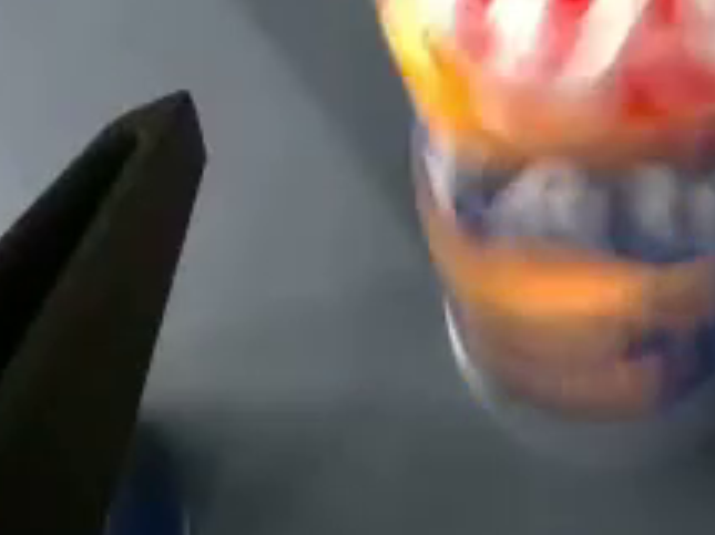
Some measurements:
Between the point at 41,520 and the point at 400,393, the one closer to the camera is the point at 41,520.
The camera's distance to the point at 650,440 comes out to 9.3 inches.
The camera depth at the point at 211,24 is 11.5 inches.
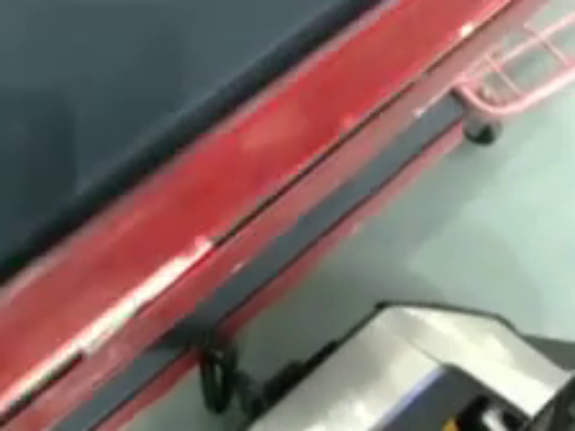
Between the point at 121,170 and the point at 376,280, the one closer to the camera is the point at 121,170.
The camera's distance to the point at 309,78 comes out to 10.3 inches.
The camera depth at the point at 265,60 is 10.1 inches.
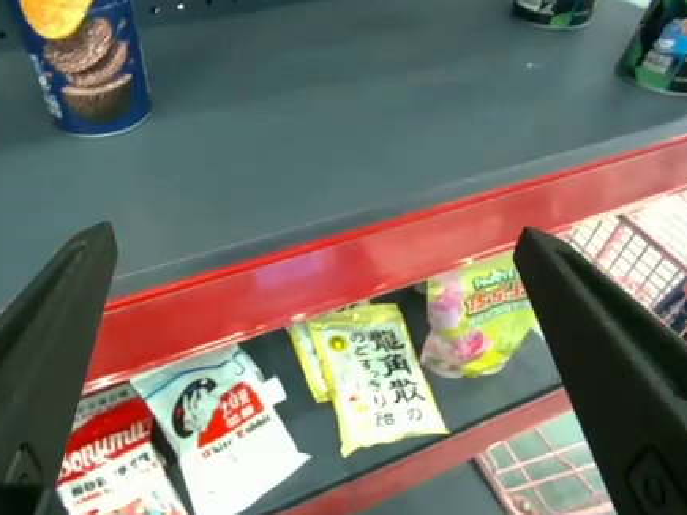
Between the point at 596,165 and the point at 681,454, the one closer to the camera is the point at 681,454.
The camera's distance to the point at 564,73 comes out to 16.1 inches.
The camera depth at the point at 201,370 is 23.7 inches.
